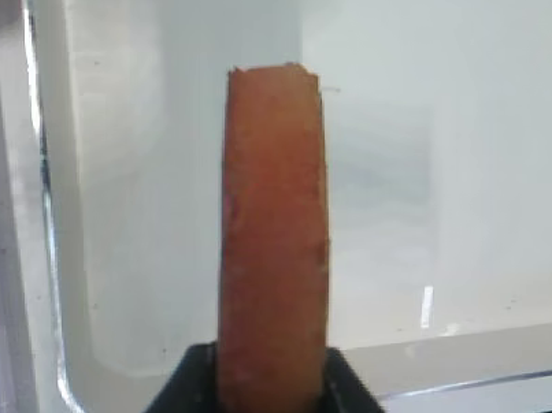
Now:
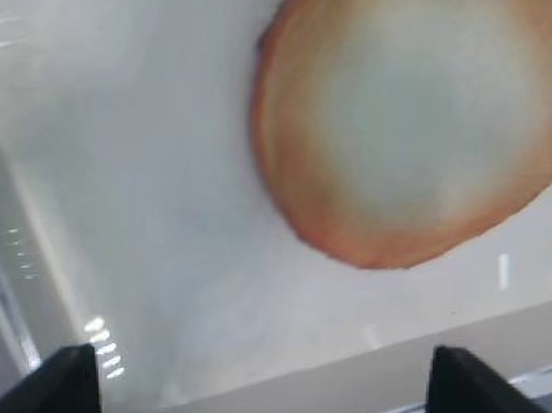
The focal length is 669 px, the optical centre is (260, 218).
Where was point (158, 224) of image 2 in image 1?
[175, 203]
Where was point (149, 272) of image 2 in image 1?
[159, 244]
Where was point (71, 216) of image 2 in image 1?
[106, 182]
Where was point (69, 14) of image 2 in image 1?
[143, 16]
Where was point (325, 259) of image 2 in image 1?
hidden
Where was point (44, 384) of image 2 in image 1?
on the gripper
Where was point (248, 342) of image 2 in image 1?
hidden
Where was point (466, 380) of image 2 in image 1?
on the gripper
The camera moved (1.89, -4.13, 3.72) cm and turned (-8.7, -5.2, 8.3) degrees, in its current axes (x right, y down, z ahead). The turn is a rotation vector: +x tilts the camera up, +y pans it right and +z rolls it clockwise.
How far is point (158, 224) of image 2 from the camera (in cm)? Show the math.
Same point in image 1: (175, 203)
Lens distortion: small
Without the rotation = (175, 203) rotated by (8.7, 5.2, -8.3) degrees = (227, 109)
Shift in y = 109 - 224 = -115 px
Pixels from centre = 109 - 218 = -109 px
Depth = (focal length · move down - pixels from centre · move ahead) / shift = (669 · (-4.13) - (-109) · 3.72) / (-115) = (-2762.97 - (-405.48)) / (-115) = -2357.49 / (-115) = 20.5 cm
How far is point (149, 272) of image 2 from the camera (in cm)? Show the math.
Same point in image 1: (159, 244)
Lens distortion: small
Without the rotation = (159, 244) rotated by (8.7, 5.2, -8.3) degrees = (217, 153)
Shift in y = 153 - 272 = -119 px
Pixels from centre = 153 - 218 = -65 px
Depth = (focal length · move down - pixels from centre · move ahead) / shift = (669 · (-4.13) - (-65) · 3.72) / (-119) = (-2762.97 - (-241.8)) / (-119) = -2521.17 / (-119) = 21.2 cm
